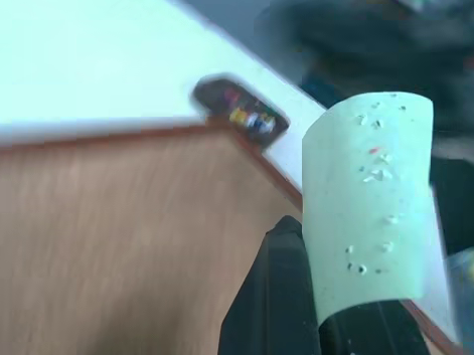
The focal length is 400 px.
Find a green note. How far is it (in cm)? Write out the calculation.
Pixel: (366, 149)
Endpoints: (303, 208), (429, 208)
Size in pixels = 429 − 303 = 126 px
Physical size ≈ 2.5 cm
Depth = focal length × physical size / size in pixels = 400 × 2.5 / 126 = 7.9 cm
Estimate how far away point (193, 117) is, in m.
0.337
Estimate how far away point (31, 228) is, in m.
0.162
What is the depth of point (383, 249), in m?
0.067
